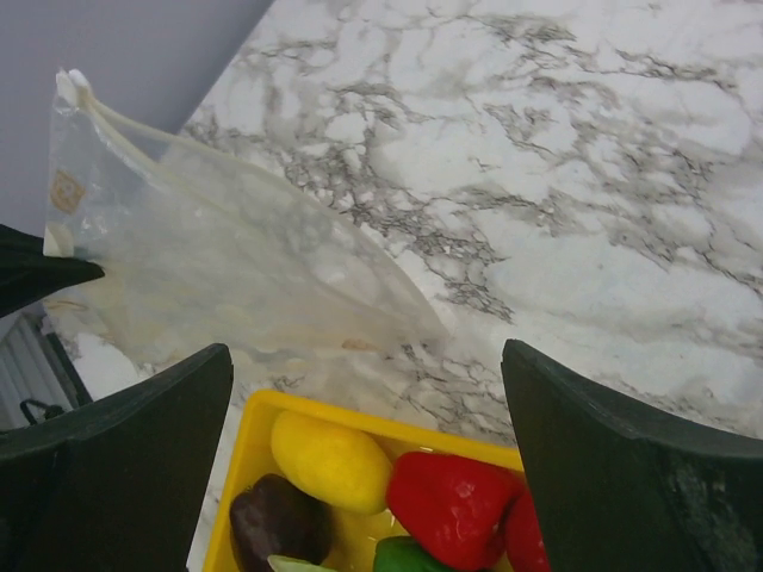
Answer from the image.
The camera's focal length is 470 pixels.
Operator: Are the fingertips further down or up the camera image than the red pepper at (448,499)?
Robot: up
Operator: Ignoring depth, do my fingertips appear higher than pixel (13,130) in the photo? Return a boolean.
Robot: false
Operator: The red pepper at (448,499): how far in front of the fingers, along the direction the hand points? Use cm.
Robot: 0.9
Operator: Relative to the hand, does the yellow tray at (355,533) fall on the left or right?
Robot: left
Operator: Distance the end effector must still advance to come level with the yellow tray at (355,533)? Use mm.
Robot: 13
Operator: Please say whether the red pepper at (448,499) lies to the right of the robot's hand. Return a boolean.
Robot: true
